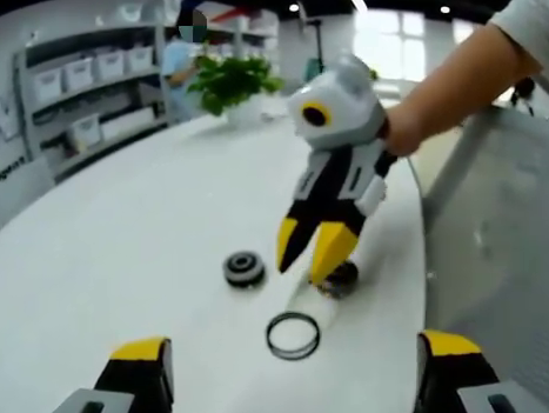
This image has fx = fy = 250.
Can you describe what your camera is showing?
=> A person's hand holds a grey and black gripper with yellow tips over a white table with small round parts and a black ring on it, with a green plant and shelves behind.
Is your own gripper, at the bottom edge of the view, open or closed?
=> It's open.
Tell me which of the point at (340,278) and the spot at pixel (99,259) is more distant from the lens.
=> the spot at pixel (99,259)
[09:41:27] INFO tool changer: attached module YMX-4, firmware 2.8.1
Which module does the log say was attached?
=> YMX-4
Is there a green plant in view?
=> Yes, there is.
